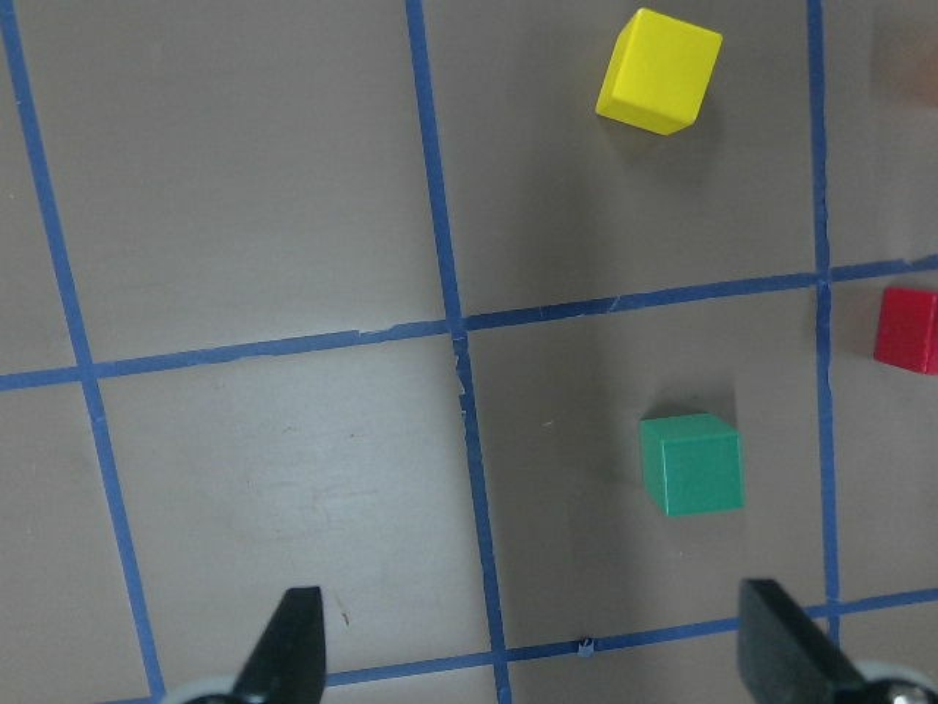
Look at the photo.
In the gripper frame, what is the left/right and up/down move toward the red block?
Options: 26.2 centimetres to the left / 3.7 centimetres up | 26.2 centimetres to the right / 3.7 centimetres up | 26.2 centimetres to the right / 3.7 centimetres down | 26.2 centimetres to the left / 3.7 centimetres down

26.2 centimetres to the right / 3.7 centimetres up

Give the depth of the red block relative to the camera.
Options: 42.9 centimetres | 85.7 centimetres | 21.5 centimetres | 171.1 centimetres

42.9 centimetres

